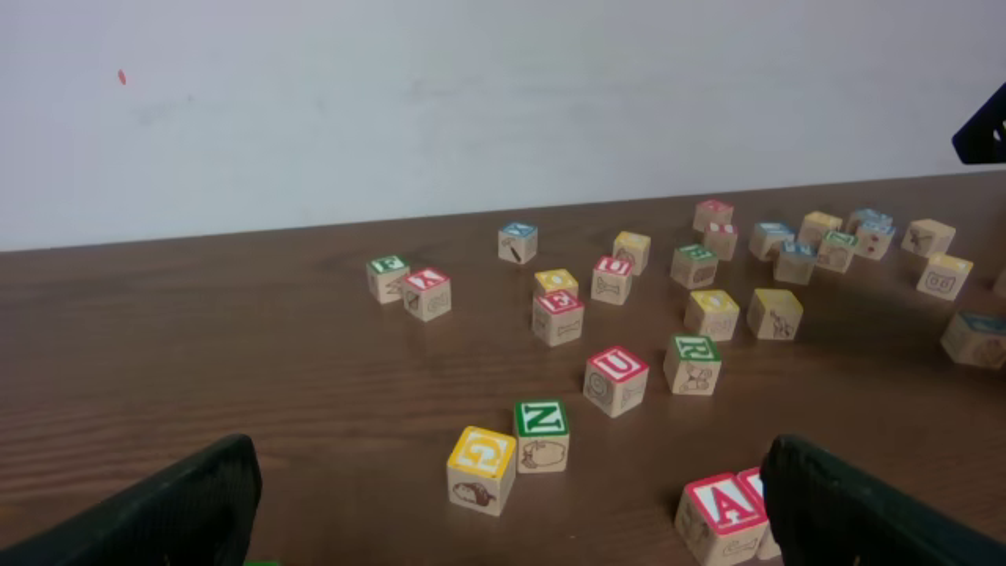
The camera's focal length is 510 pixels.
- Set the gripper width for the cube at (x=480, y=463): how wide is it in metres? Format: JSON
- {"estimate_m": 0.035}
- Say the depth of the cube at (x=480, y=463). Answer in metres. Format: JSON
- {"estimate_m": 0.266}
